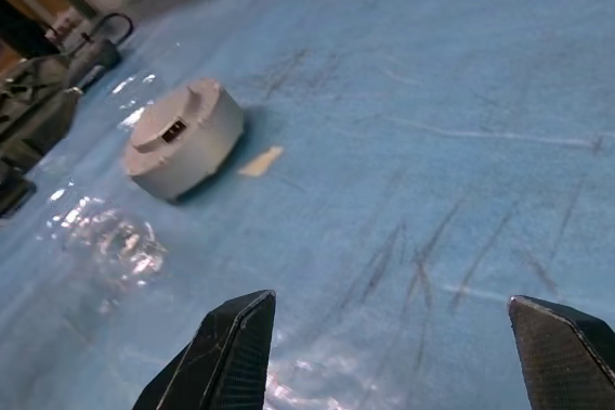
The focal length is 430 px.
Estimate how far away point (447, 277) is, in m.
0.159
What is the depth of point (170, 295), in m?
0.243
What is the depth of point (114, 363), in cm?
23.5
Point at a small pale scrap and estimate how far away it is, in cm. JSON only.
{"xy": [257, 162], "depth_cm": 27.2}
